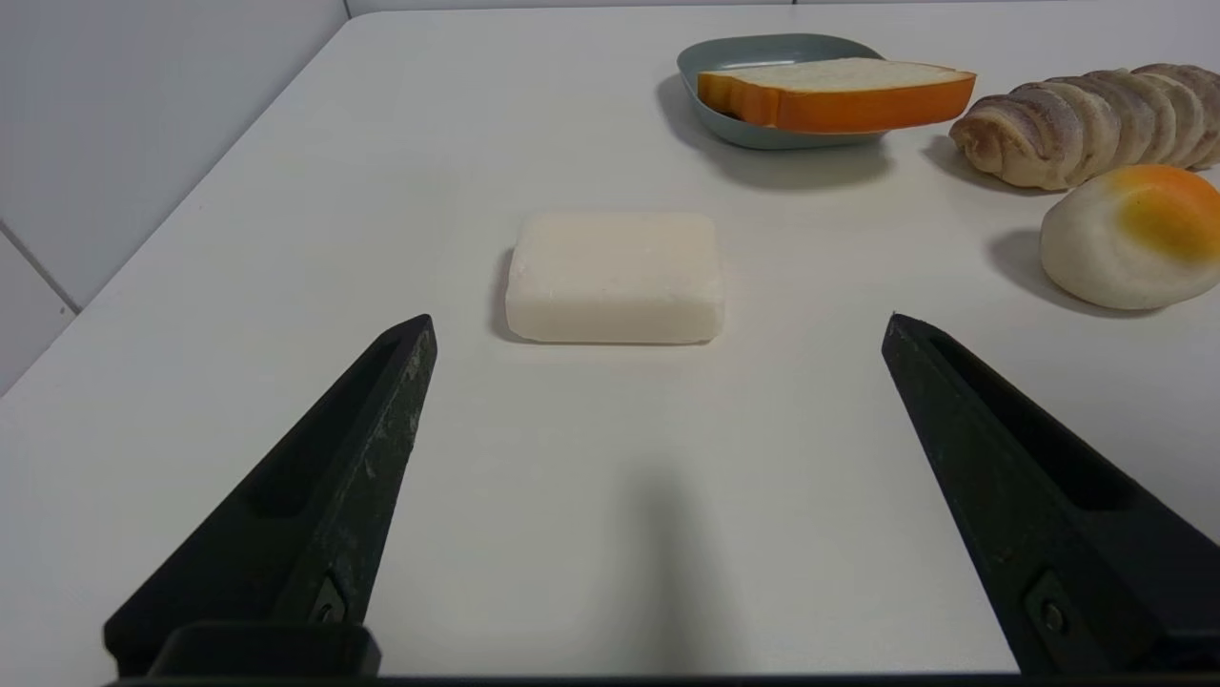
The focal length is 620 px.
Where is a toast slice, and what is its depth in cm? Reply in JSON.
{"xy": [839, 87], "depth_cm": 28.2}
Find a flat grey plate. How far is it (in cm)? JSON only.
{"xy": [762, 48], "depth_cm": 42.1}
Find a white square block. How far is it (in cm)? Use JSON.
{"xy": [616, 278], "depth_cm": 23.8}
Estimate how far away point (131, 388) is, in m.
0.24
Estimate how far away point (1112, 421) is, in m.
0.21
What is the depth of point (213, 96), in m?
0.37
